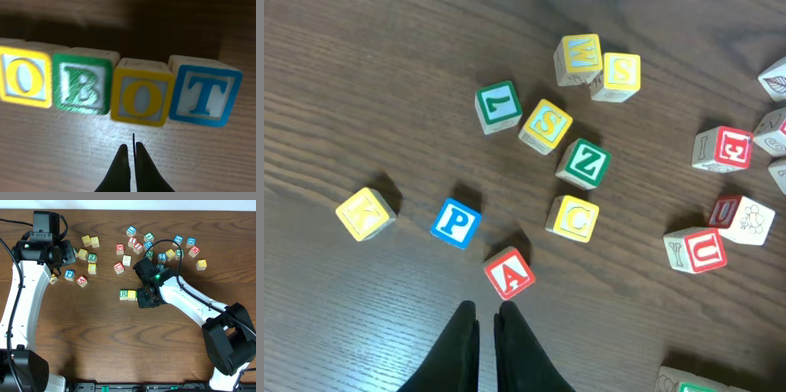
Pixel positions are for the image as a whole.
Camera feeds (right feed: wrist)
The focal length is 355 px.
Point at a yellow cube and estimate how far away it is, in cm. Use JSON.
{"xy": [365, 212], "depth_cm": 26.5}
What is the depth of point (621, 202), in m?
0.307
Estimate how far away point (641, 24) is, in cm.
31.9
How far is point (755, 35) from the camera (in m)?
0.325
